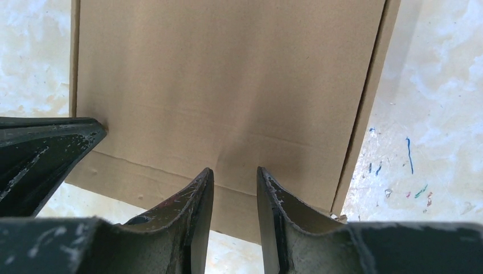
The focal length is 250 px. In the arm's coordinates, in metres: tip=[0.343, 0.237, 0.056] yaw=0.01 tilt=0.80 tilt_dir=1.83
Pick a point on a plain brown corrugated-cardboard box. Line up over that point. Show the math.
Plain brown corrugated-cardboard box: pixel (226, 85)
Going straight down, the gripper lands at: (237, 170)
Error right in the picture: about -0.006 m
Error up in the picture: about 0.052 m
Picture right, in the arm's axes = (cos(yaw), sin(yaw)) = (cos(0.01), sin(0.01)) = (1.000, 0.010)
Picture up, in the arm's axes = (-sin(yaw), cos(yaw)) = (-0.010, 1.000)
Move = error right * picture right + error up * picture up = -0.006 * (1.000, 0.010) + 0.052 * (-0.010, 1.000) = (-0.007, 0.052) m
New position = tip + move = (0.343, 0.237) + (-0.007, 0.052) = (0.336, 0.289) m
Distance to move = sqrt((-0.007)^2 + 0.052^2) = 0.052 m
Already lined up (within 0.02 m)? 0.052 >= 0.02, so no
